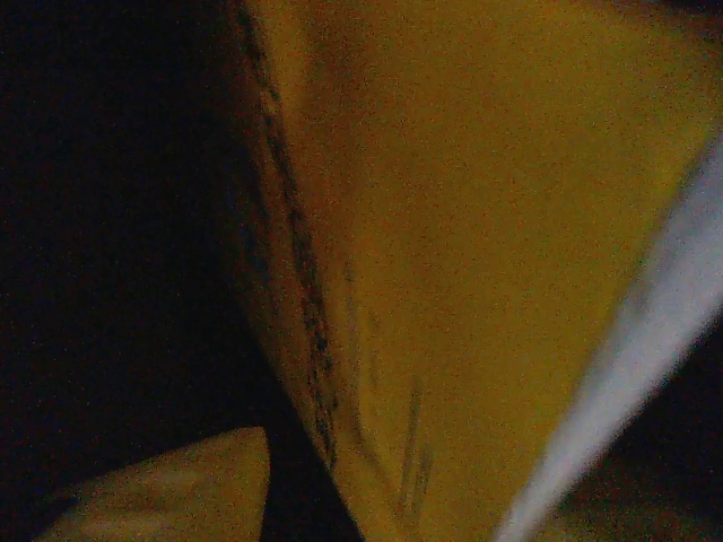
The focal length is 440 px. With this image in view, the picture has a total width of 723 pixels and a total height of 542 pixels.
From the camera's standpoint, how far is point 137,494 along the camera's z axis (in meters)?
0.07

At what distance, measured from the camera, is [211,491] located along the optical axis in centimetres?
6.6

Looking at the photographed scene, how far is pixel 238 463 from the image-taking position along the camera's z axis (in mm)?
76

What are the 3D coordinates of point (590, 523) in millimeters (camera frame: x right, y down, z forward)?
(29, 32, 55)

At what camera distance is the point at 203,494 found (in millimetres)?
65

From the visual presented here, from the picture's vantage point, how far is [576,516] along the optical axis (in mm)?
57

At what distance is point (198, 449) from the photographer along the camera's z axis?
0.263 ft

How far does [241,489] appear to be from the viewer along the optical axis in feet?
0.25

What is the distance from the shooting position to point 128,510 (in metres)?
0.06

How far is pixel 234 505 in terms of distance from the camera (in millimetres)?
73
